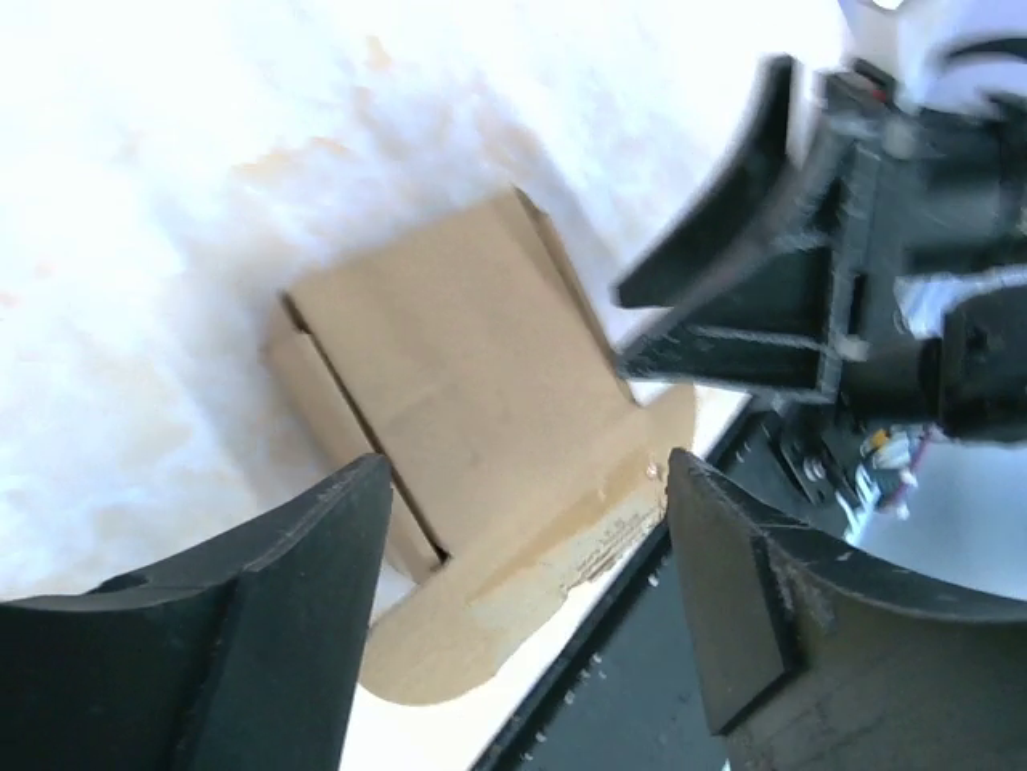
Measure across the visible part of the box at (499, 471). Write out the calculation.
Physical size: about 15.4 cm
Endpoints: (400, 240), (558, 607)
Size in the image = sqrt((558 - 400)^2 + (607 - 240)^2) = 400 px
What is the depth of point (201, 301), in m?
0.235
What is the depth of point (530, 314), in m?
0.240
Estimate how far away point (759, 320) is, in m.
0.230
